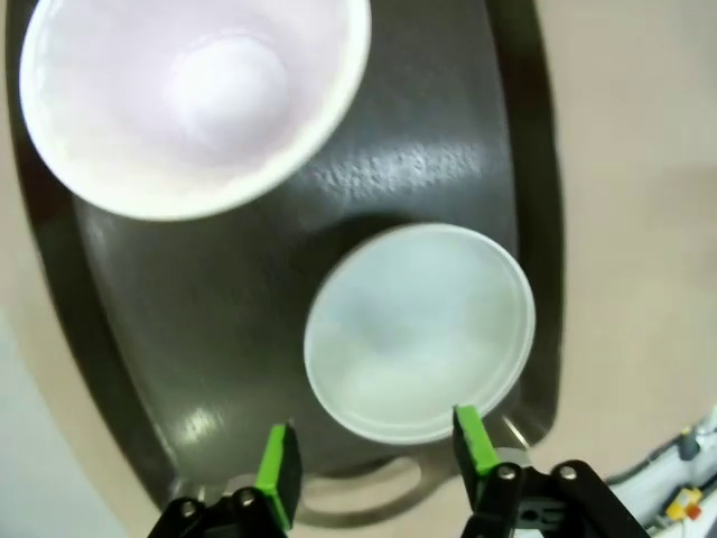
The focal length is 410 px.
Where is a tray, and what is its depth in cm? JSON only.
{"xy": [225, 337], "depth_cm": 22.0}
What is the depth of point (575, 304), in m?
0.258
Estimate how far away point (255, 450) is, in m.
0.246
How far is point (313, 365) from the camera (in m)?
0.176
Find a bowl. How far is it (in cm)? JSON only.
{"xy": [420, 330], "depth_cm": 23.3}
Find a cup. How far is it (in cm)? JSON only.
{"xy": [192, 94], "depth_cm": 17.8}
